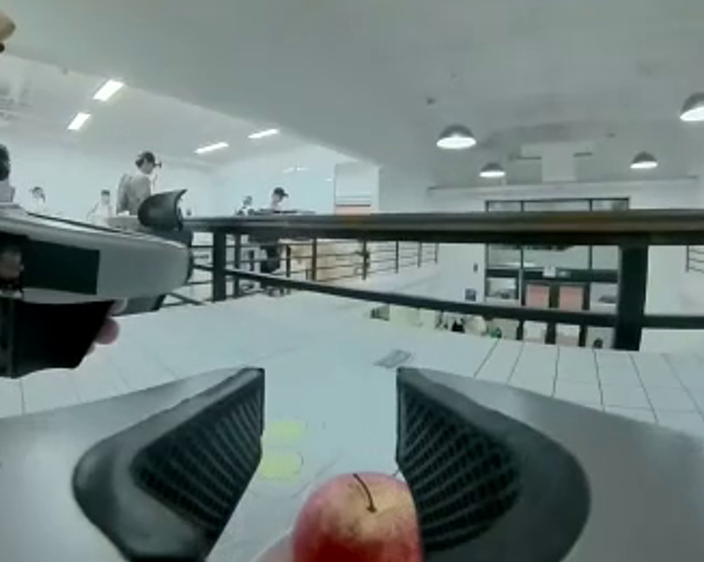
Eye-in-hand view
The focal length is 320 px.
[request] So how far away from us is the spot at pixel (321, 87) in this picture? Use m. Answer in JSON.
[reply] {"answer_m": 3.547}
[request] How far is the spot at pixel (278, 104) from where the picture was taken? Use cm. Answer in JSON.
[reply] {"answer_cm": 329.7}
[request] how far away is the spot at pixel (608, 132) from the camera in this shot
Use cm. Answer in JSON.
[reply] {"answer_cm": 448.9}
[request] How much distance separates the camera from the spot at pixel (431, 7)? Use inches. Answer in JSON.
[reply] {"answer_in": 104.8}
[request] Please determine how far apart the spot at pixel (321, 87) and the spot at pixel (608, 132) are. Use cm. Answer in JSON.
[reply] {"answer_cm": 504.3}
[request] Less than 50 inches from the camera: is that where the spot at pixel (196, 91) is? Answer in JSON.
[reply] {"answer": false}
